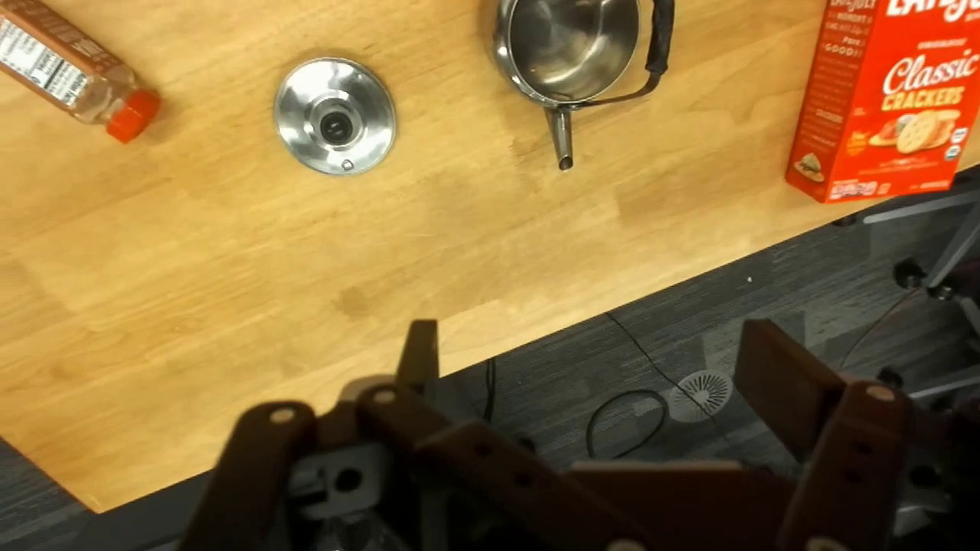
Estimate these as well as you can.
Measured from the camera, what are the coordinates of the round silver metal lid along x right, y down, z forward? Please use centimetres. (-12.5, -13.5, 44.5)
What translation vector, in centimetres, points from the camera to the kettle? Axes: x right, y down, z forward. (5.8, -19.6, 45.9)
